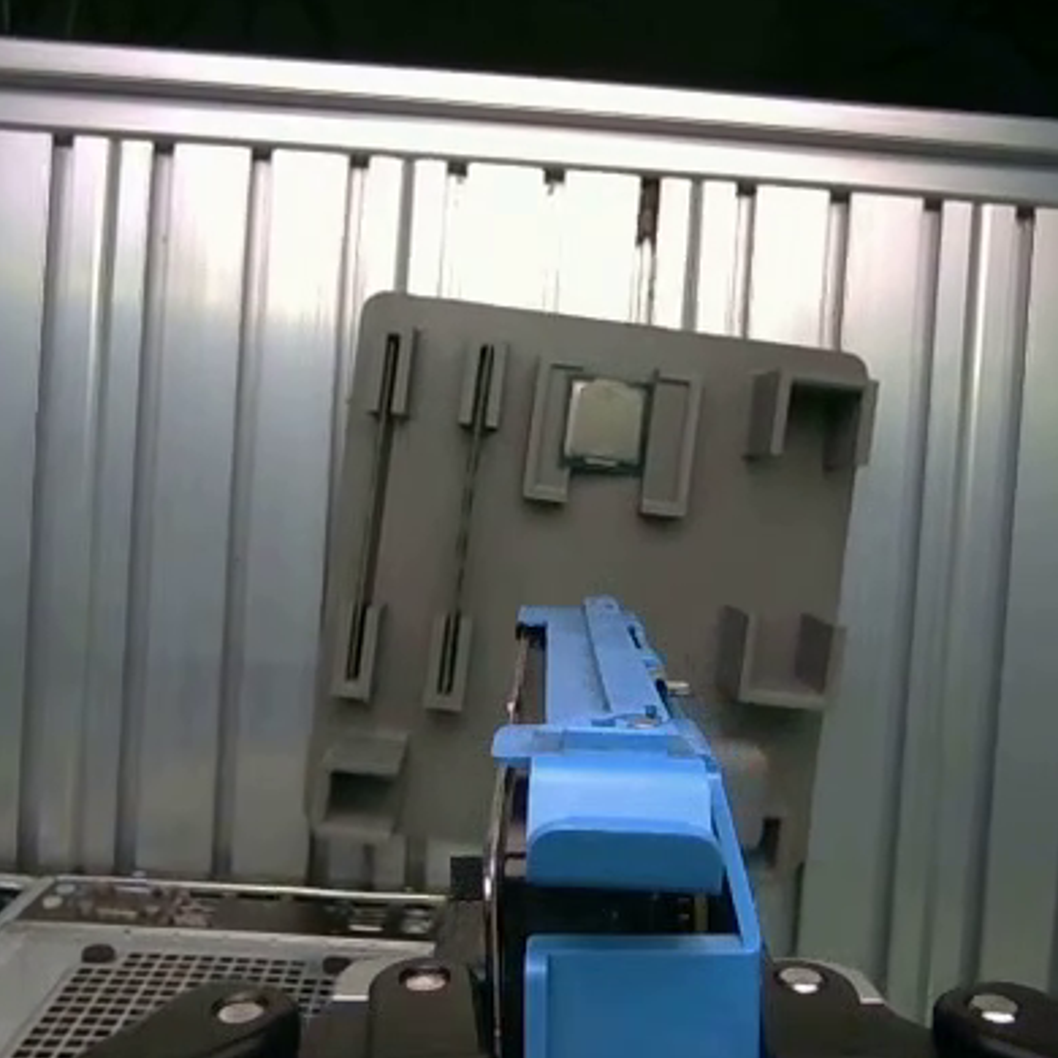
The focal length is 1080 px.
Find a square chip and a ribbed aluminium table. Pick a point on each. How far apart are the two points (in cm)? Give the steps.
Square chip: pixel (606, 419), depth ≈ 42.5 cm
Ribbed aluminium table: pixel (23, 419), depth ≈ 43.0 cm
Difference in the image plane ≈ 23.4 cm
Depth difference = 43.0 - 42.5 = 0.5 cm
Total distance = √(difference in the image plane² + depth difference²) = √(23.4² + 0.5²) = 23.4 cm
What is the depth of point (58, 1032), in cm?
31.6
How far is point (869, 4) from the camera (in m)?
1.248
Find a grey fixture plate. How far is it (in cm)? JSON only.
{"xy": [595, 530], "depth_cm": 43.3}
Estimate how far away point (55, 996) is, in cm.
33.4
